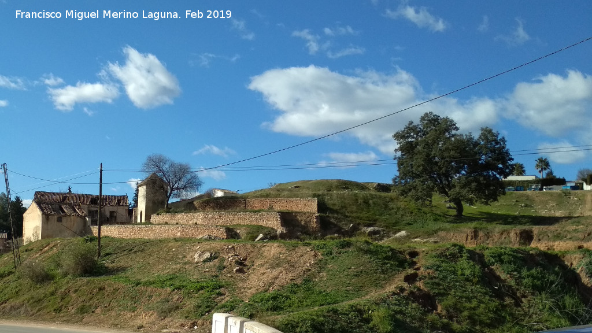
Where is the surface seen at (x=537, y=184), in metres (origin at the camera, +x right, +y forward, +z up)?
(38.15, 78.94, -2.87)

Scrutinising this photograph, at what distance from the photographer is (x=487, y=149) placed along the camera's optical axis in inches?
1486

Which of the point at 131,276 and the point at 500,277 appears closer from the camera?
the point at 500,277

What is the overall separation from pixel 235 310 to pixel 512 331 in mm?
10267

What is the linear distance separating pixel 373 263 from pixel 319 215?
1360 cm

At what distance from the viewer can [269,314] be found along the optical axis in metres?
18.2

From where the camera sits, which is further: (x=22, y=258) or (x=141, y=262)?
(x=22, y=258)

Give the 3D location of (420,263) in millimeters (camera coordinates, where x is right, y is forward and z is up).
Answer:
(5557, 22328, -4319)

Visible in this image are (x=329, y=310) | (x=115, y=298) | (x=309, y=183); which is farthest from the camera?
(x=309, y=183)

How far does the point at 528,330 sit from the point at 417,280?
4.38m

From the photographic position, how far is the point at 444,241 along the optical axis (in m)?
31.9

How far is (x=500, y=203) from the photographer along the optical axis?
56.5 metres

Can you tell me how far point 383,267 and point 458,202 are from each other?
1975cm

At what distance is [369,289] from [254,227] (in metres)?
14.6

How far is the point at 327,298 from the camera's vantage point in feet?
63.3

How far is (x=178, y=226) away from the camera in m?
34.8

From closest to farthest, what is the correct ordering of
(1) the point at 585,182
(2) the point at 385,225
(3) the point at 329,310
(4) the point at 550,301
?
(3) the point at 329,310 < (4) the point at 550,301 < (2) the point at 385,225 < (1) the point at 585,182

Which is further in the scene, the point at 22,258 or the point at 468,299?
the point at 22,258

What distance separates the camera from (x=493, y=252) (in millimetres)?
23109

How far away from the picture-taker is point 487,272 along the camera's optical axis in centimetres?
2191

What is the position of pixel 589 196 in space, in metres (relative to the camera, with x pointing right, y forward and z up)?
(32.71, 55.81, -3.32)

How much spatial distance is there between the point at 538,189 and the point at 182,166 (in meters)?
52.4

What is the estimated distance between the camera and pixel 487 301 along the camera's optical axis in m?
19.6
